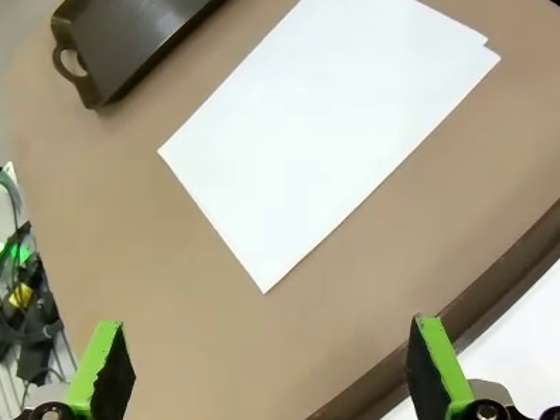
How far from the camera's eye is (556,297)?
0.328 m

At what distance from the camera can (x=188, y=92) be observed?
563mm

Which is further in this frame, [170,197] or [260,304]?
[170,197]

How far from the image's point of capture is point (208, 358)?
441 mm

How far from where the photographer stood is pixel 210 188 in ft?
1.646

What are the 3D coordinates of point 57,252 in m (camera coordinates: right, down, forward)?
(-0.268, 0.054, 0.575)

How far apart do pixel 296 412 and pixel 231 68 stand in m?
0.362

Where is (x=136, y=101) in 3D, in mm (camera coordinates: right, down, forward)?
(-176, -133, 600)

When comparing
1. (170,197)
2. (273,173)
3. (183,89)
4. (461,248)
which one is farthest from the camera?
(183,89)

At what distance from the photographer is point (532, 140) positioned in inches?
14.84

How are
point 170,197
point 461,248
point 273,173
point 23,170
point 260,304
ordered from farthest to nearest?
1. point 23,170
2. point 170,197
3. point 273,173
4. point 260,304
5. point 461,248

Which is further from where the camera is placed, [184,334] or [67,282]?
[67,282]

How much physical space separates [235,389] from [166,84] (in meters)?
0.360

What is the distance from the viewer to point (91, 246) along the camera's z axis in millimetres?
552

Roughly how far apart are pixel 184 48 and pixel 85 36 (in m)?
0.218

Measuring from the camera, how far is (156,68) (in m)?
0.603

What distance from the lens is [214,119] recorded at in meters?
0.530

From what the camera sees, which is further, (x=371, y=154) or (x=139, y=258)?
(x=139, y=258)

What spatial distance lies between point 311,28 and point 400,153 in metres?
0.183

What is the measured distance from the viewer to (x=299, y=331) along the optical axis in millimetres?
414

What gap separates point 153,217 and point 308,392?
9.70 inches

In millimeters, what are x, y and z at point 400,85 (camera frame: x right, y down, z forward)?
(111, -112, 447)

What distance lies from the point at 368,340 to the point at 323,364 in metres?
0.041
